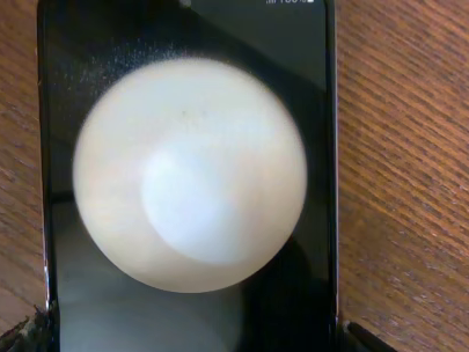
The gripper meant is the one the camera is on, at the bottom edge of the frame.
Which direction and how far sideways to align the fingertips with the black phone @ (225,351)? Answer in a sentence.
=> The side offset from the fingertips to the black phone works out to 0.7 cm to the right.
